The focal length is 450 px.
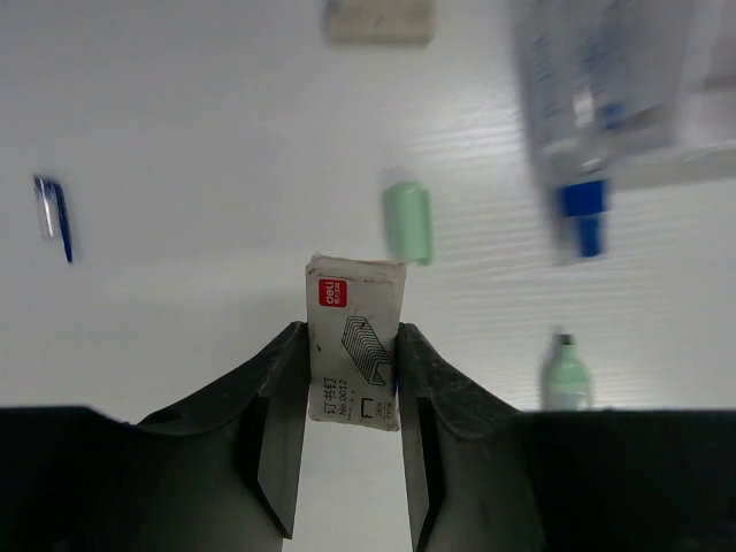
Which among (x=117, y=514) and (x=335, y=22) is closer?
(x=117, y=514)

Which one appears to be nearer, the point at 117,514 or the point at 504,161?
the point at 117,514

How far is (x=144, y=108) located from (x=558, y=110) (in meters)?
0.223

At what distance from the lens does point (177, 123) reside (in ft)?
0.809

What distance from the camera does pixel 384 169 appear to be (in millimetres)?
246

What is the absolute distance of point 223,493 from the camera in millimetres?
68

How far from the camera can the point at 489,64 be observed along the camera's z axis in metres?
0.236

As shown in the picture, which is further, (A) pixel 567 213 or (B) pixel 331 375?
(A) pixel 567 213

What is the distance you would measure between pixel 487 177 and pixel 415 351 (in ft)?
0.522

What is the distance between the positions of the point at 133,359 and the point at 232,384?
20.8cm

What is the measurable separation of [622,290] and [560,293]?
3.4 cm

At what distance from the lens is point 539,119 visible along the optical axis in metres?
0.238

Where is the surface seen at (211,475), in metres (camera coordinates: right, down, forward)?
(-0.022, 0.027, 0.063)

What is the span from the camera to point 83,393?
0.270m

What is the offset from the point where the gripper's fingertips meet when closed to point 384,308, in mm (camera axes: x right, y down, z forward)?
(10, -9, -17)

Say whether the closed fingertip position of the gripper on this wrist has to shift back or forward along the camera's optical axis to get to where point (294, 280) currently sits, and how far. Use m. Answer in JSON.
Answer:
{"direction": "forward", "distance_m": 0.106}

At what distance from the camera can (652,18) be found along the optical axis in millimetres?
174

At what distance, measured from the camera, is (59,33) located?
243 millimetres

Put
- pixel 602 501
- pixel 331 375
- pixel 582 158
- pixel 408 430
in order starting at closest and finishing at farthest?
1. pixel 602 501
2. pixel 408 430
3. pixel 331 375
4. pixel 582 158

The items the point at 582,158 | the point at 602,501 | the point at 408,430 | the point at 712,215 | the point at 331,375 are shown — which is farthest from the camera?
the point at 712,215

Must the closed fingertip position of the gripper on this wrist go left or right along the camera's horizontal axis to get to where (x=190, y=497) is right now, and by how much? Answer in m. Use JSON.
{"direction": "left", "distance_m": 0.018}

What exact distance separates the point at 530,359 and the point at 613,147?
0.392 feet

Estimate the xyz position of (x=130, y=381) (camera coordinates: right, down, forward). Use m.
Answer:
(-0.144, 0.059, 0.268)

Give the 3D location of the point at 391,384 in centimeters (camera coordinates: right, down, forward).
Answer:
(0.6, 3.1, 13.8)

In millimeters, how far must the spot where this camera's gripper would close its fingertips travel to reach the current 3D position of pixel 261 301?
123

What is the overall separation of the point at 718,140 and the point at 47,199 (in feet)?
1.133

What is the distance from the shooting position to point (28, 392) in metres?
0.271
